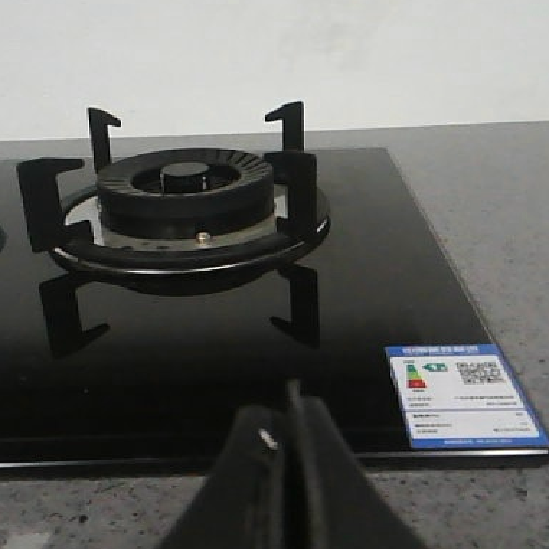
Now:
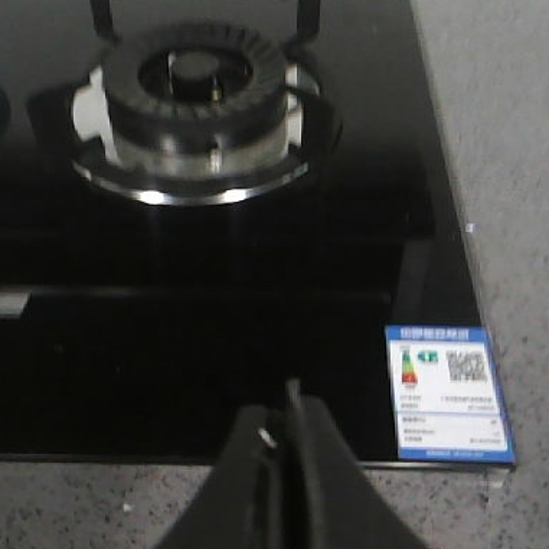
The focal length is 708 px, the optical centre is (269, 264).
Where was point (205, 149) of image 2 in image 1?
[194, 233]
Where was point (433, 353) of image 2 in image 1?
[440, 364]
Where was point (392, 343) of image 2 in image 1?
[394, 359]
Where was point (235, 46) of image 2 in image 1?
[225, 163]
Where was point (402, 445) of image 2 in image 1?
[415, 437]
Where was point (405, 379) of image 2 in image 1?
[412, 385]
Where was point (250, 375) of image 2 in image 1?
[235, 392]
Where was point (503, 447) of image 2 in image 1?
[534, 434]
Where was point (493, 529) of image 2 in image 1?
[538, 520]
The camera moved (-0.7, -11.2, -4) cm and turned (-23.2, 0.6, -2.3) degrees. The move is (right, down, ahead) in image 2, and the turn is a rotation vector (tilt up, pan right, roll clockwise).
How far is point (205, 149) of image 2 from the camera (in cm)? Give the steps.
Same point in image 1: (194, 233)
Lens distortion: small
With the camera's turn undone = (194, 233) rotated by (23.2, -0.6, 2.3) degrees = (185, -81)
Parallax in y = -81 − 149 = -230 px
Pixels from centre = -81 − 264 = -345 px
Depth = (focal length × move down − pixels from centre × move ahead) ÷ parallax = (708 × (-11.2) − (-345) × (-4)) ÷ (-230) = (-7929.6 − 1380) ÷ (-230) = -9309.6 ÷ (-230) = 40.5 cm
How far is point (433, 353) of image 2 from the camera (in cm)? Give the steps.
Same point in image 1: (440, 364)
Lens distortion: small
With the camera's turn undone = (440, 364) rotated by (23.2, -0.6, 2.3) degrees = (438, 79)
Parallax in y = 79 − 353 = -274 px
Pixels from centre = 79 − 264 = -185 px
Depth = (focal length × move down − pixels from centre × move ahead) ÷ parallax = (708 × (-11.2) − (-185) × (-4)) ÷ (-274) = (-7929.6 − 740) ÷ (-274) = -8669.6 ÷ (-274) = 31.6 cm
